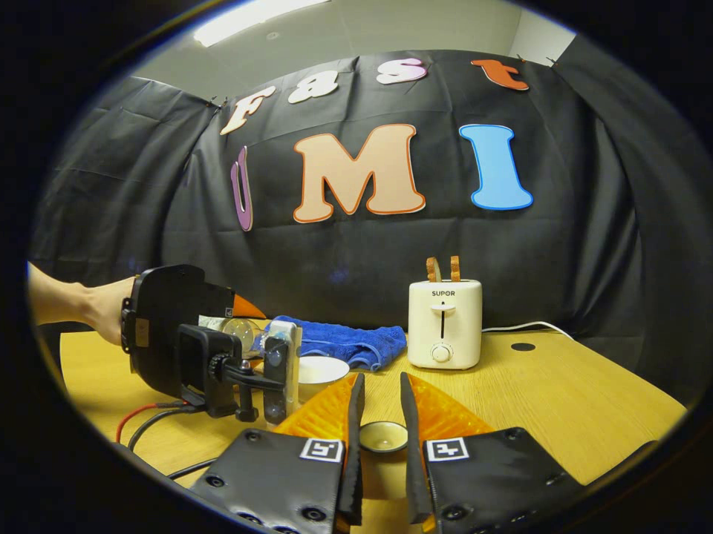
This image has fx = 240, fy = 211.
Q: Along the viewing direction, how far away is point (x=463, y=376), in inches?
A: About 12.6 in.
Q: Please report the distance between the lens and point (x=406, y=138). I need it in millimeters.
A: About 565 mm.
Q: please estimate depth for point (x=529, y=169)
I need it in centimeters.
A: About 44.5 cm.
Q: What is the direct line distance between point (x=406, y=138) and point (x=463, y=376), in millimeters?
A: About 671 mm.
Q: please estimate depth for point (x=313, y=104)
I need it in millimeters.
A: About 672 mm.
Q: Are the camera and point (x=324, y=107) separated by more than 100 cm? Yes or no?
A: No.
